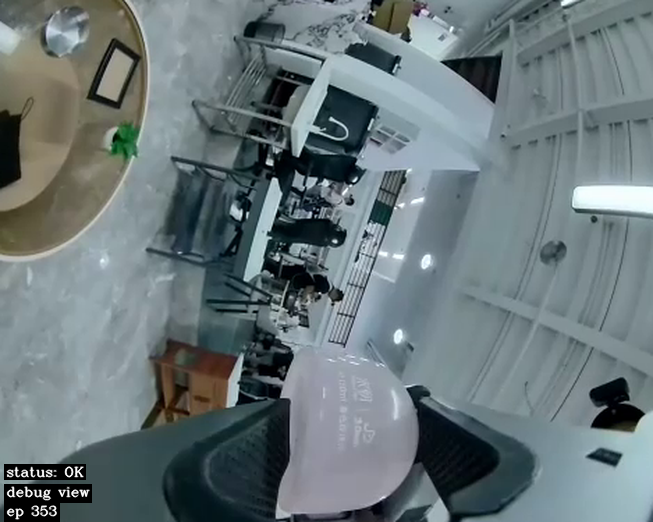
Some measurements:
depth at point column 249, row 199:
2.32 metres
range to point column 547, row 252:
0.98 metres
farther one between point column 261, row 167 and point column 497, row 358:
point column 261, row 167
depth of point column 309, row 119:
1.62 metres
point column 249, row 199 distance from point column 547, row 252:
2.71 metres
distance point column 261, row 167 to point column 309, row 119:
0.71 metres
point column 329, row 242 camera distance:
1.99 metres
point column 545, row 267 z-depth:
1.23 metres
